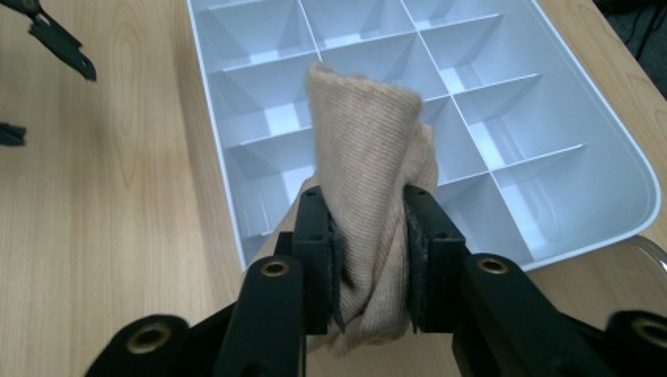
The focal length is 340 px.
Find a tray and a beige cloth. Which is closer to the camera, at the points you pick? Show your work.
Tray: at (549, 190), depth ~ 26.4 cm
Beige cloth: at (373, 142), depth ~ 7.2 cm
Depths: 7.2 < 26.4
Closer: beige cloth
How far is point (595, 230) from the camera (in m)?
0.219
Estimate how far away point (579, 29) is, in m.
0.340
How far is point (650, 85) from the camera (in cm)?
31.7
